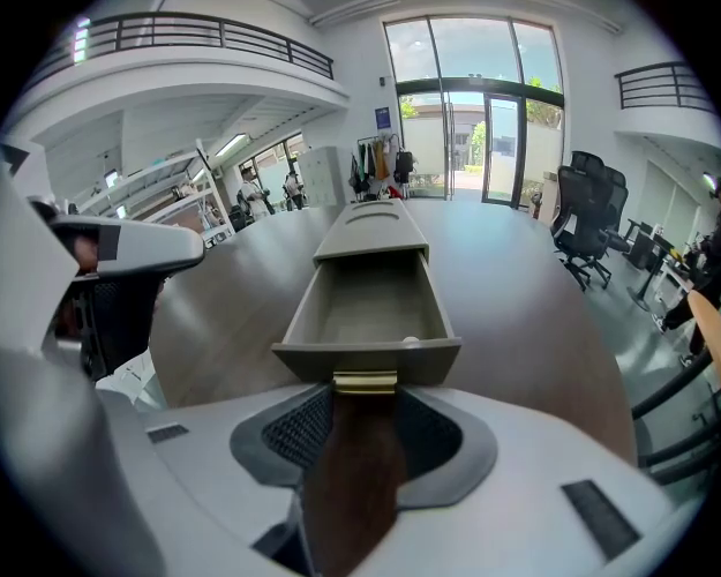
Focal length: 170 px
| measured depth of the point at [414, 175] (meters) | 3.65 |
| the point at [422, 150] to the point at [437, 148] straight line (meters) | 0.34 |
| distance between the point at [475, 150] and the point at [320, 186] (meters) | 3.72 |
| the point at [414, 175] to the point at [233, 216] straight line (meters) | 4.47 |
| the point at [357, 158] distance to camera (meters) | 3.33 |
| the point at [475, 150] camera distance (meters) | 2.72 |
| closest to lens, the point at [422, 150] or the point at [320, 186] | point at [422, 150] |
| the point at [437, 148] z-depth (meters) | 3.03 |
